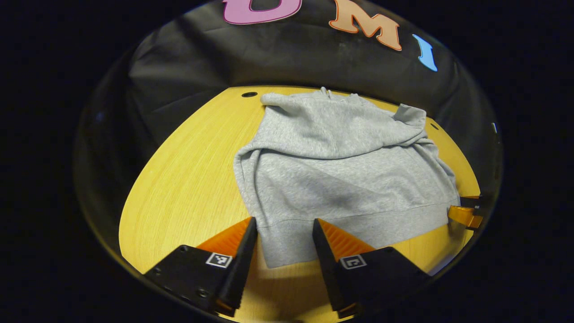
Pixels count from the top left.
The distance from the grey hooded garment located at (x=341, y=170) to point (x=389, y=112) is 12.5 inches.
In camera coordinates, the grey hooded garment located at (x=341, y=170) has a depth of 7.7 inches.
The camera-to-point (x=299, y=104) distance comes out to 9.1 inches.
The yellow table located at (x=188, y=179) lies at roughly 7.0 inches from the camera.
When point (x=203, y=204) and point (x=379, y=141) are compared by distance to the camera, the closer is point (x=203, y=204).
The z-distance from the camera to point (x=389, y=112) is 12.5 inches.
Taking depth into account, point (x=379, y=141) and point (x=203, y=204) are 12.0 inches apart.
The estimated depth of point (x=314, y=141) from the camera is 8.5 inches.
